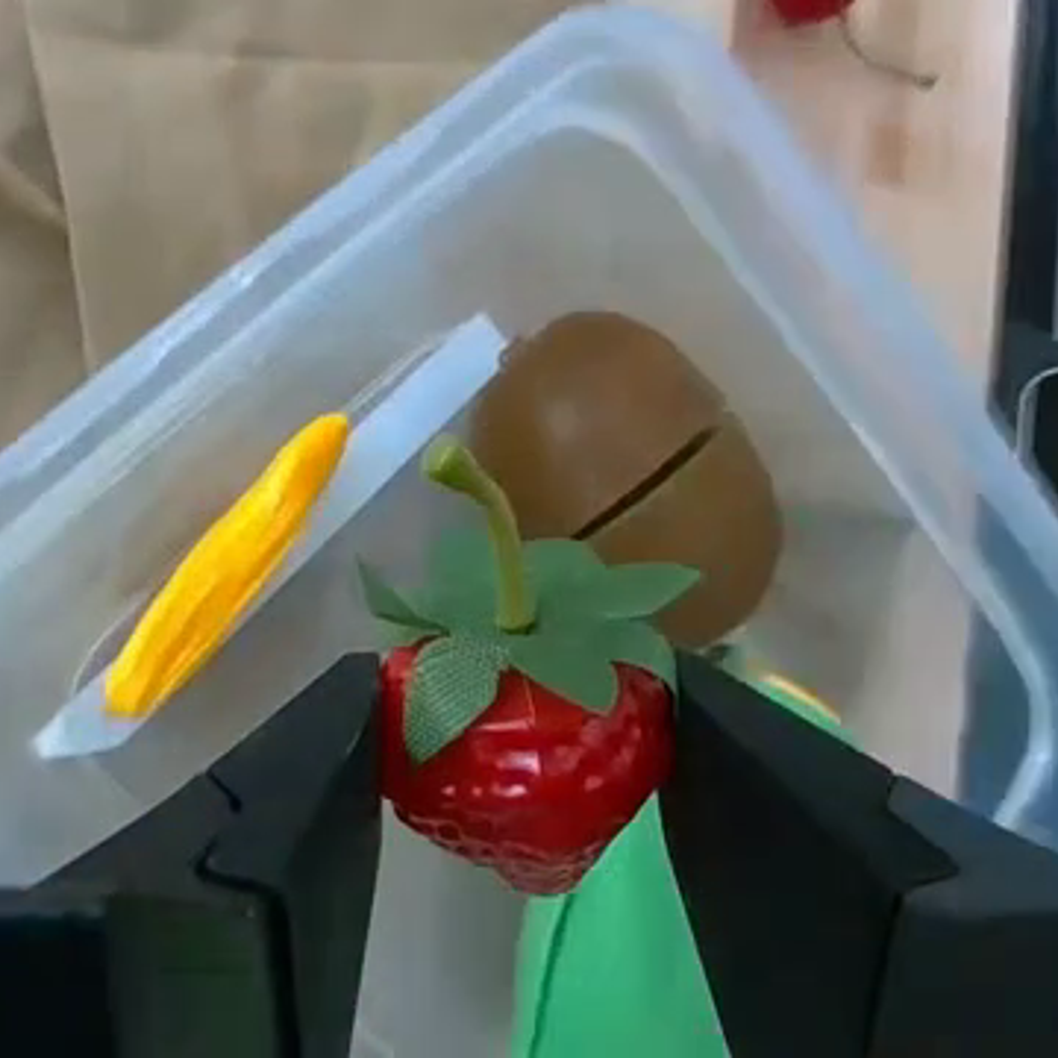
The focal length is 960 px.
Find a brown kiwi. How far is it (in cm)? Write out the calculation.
Location: (606, 439)
Opposite edges: (503, 370), (774, 563)
Size in pixels = sqrt((774 - 503)^2 + (563 - 370)^2) = 333 px
True size ≈ 6.1 cm
Depth = focal length * true size / size in pixels = 960 * 6.1 / 333 = 17.6 cm
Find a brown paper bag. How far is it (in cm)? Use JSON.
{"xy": [210, 104], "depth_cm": 19.4}
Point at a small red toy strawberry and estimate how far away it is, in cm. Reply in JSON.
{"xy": [530, 671], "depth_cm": 9.6}
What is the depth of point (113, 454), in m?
0.116
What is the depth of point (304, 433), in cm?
18.2
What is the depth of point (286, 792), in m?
0.071
